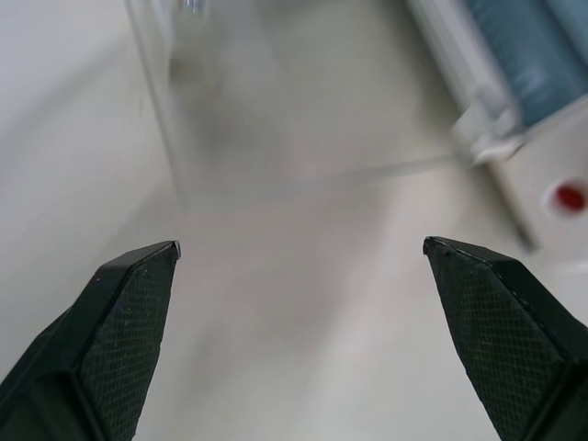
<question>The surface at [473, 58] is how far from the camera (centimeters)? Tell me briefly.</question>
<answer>Its depth is about 16.6 cm.</answer>
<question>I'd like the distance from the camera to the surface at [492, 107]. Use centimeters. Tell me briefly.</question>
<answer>About 16.7 cm from the camera.</answer>
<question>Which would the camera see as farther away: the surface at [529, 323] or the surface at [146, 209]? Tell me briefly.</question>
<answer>The surface at [146, 209] is farther.</answer>
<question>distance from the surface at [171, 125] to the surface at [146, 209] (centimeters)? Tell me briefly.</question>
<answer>Roughly 4.5 cm.</answer>
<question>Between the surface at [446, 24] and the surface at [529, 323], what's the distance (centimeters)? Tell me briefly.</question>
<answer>About 15.8 cm.</answer>
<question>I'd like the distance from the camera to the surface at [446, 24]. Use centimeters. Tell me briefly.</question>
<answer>Roughly 17.0 cm.</answer>
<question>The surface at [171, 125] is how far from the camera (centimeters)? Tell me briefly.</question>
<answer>I'd estimate 16.4 cm.</answer>
